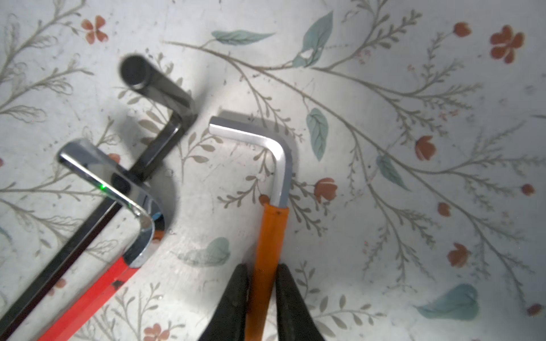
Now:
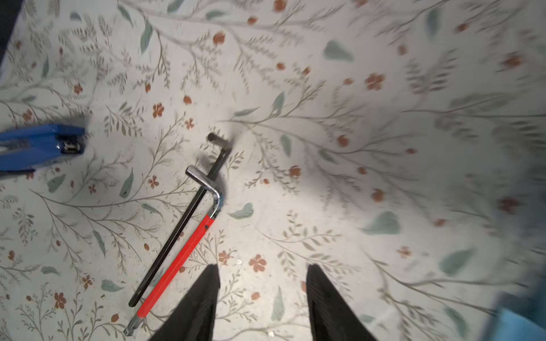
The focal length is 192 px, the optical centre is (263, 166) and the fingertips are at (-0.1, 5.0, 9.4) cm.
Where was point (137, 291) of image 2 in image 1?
out of view
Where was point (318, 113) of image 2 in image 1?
[392, 80]
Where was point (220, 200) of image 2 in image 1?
[158, 224]
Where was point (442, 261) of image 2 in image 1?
out of view
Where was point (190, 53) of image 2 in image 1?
out of view
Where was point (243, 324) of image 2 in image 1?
out of view
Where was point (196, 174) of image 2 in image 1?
[93, 169]
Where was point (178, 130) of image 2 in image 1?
[64, 38]
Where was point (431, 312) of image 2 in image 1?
out of view
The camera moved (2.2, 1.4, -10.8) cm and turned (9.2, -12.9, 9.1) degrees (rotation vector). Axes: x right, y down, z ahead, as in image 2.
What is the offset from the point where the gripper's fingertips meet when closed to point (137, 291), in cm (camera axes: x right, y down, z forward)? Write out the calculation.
Match in image 1: out of view, so can't triangulate
Estimated depth ≈ 20.8 cm
Right of the camera ≈ -13.7 cm
Down from the camera ≈ 12.8 cm
Offset = (right, down, depth) - fingertips = (-13.7, 12.8, 20.8) - (-0.1, 5.0, 9.4) = (-13.6, 7.8, 11.4) cm
Between the fingers? no
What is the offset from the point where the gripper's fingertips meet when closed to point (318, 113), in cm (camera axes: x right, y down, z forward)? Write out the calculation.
Match in image 1: (392, 80)
Lens distortion: small
Corrected for the turn = (392, 80) rotated by (-9.2, 12.9, -9.1) degrees = (438, 78)
Shift in x = 438 - 318 = 120 px
Pixels from centre = 438 - 263 = 175 px
Depth = (focal length · move right - pixels from centre · move ahead) / shift = (192 · 2.2 - 175 · (-10.8)) / 120 = (422.4 - (-1890)) / 120 = 2312.4 / 120 = 19.3 cm
Right of the camera ≈ 5.5 cm
Down from the camera ≈ -5.0 cm
Offset = (right, down, depth) - fingertips = (5.5, -5.0, 19.3) - (-0.1, 5.0, 9.4) = (5.6, -10.0, 9.9) cm
Between the fingers? no
